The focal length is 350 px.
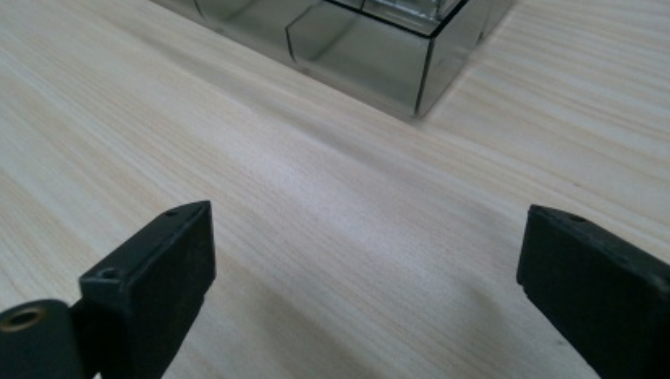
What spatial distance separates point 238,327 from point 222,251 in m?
0.027

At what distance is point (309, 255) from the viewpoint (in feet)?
0.394

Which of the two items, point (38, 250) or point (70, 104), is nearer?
point (38, 250)

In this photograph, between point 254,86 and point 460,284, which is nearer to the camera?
point 460,284

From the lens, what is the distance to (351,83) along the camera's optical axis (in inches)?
5.79

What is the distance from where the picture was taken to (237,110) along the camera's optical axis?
0.512 feet

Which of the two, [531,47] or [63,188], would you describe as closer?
[63,188]

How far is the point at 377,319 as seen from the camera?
109 millimetres

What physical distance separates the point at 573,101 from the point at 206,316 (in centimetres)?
16.8

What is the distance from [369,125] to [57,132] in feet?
0.451

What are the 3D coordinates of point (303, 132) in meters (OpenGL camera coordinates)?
(-0.013, 0.024, -0.148)

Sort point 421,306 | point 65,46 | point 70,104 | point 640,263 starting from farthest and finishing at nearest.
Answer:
point 65,46, point 70,104, point 421,306, point 640,263

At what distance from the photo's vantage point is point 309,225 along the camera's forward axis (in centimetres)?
12.6

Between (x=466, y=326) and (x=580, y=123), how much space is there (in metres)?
0.099

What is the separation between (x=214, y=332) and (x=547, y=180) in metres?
0.128

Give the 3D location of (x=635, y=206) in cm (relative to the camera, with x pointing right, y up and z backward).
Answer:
(10.6, -0.6, -12.5)

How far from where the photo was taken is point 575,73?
16.0cm

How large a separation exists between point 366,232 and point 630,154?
0.352 ft

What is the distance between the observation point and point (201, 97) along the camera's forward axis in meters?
0.161

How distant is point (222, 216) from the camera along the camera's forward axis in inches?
5.09

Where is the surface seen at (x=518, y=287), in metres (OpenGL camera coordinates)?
(0.058, -0.031, -0.112)

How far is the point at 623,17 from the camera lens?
0.586 ft

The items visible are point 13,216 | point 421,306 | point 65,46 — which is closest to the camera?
point 421,306
